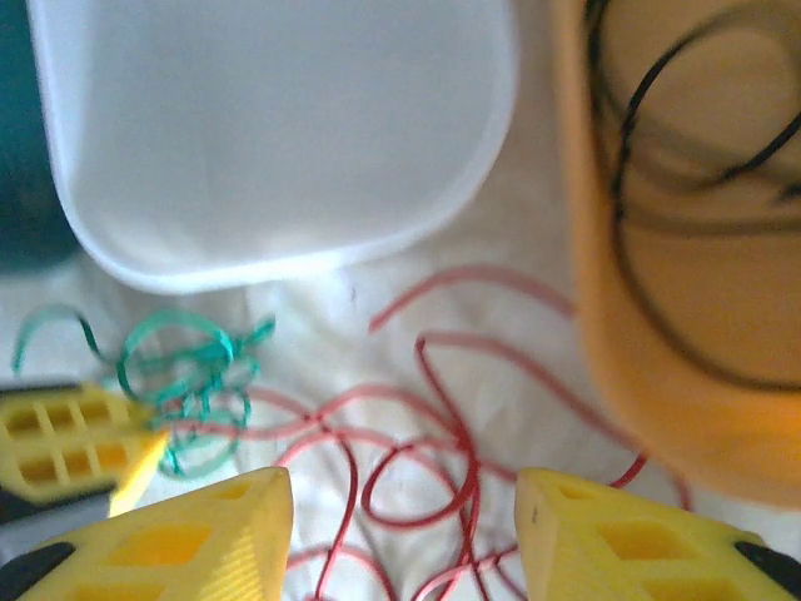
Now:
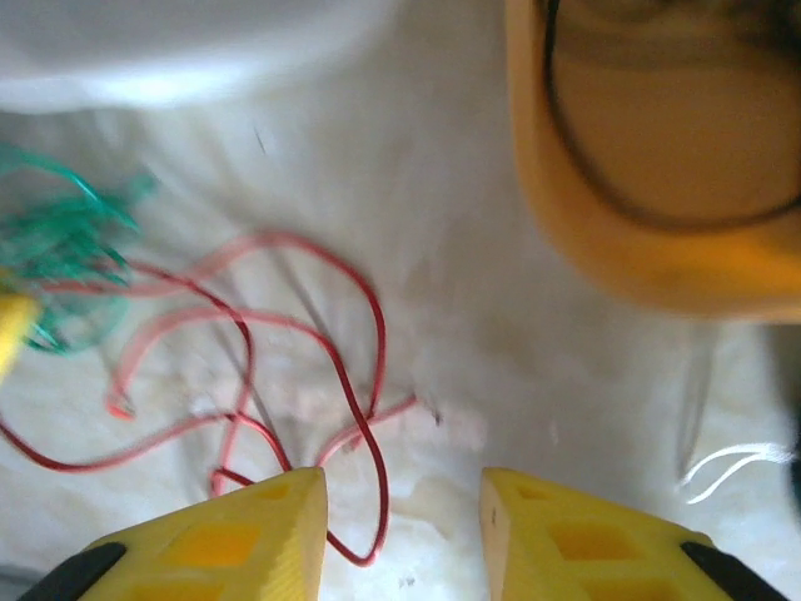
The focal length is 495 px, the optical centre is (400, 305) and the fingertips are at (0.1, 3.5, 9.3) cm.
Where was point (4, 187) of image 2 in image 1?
[156, 340]
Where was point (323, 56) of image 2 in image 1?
[413, 234]
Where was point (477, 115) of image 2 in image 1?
[551, 278]
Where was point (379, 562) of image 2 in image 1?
out of view
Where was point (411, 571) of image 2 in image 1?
out of view
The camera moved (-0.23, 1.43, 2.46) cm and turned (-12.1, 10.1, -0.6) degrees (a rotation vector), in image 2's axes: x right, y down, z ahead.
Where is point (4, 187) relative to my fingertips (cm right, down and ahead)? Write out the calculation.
Match in image 1: (156, 340)
Lens distortion: too large to triangulate
Estimated depth ≈ 20.2 cm
Right of the camera ≈ -16.4 cm
Down from the camera ≈ -4.9 cm
Offset = (right, down, depth) - fingertips = (-16.4, -4.9, 20.2) - (0.1, 3.5, 9.3) = (-16.5, -8.4, 10.9) cm
Between the fingers? no
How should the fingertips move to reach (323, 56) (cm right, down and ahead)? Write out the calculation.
Match in image 1: (413, 234)
Lens distortion: small
With the camera's turn undone = (413, 234) rotated by (12.1, -10.1, 0.6) degrees = (324, 120)
Disparity in y = 120 - 56 = 64 px
Pixels from centre = 120 - 305 = -185 px
Depth = (focal length × move down - pixels from centre × move ahead) / disparity = (495 × 1.43 - (-185) × 2.46) / 64 = (707.85 - (-455.1)) / 64 = 1162.95 / 64 = 18.2 cm
Right of the camera = (x - centre x) × depth / focal length = (323 - 400) × 18.2 / 495 = -2.8 cm
Down from the camera = (y - centre y) × depth / focal length = (56 - 305) × 18.2 / 495 = -9.2 cm
Offset = (right, down, depth) - fingertips = (-2.8, -9.2, 18.2) - (0.1, 3.5, 9.3) = (-2.9, -12.7, 8.9) cm
Between the fingers? no
